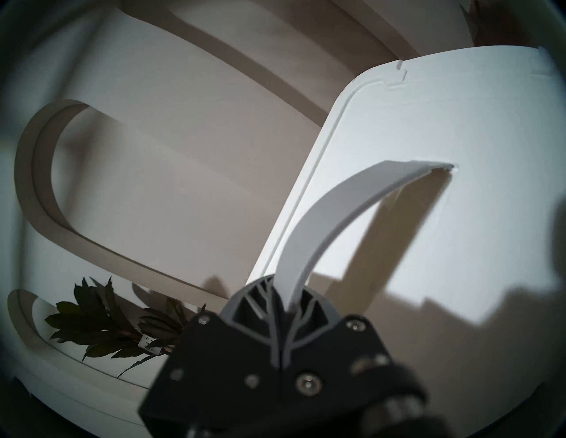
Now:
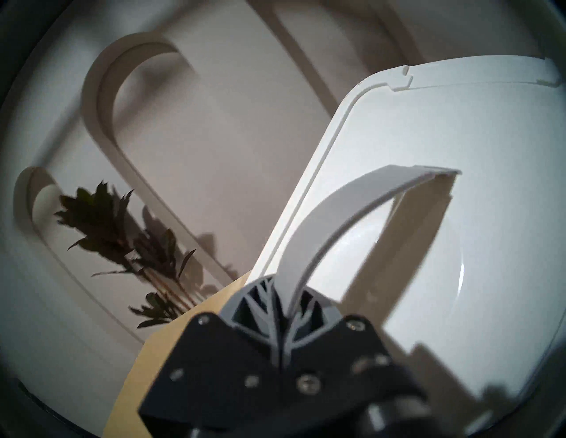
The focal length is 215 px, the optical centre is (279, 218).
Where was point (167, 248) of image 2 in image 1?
[176, 316]
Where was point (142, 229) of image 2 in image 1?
[143, 308]
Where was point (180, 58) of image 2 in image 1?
[96, 112]
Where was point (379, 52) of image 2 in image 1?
[307, 9]
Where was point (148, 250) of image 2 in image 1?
[159, 327]
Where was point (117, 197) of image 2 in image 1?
[101, 288]
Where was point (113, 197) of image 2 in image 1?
[97, 289]
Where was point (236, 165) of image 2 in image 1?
[207, 196]
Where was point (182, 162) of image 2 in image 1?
[150, 219]
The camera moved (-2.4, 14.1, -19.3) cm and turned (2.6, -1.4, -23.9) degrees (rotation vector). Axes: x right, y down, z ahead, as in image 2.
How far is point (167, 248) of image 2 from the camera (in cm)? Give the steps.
Match in image 1: (176, 316)
Lens distortion: too large to triangulate
Depth ≈ 137.3 cm
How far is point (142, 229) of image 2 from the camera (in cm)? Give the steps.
Match in image 1: (143, 308)
Lens distortion: too large to triangulate
Depth ≈ 141.2 cm
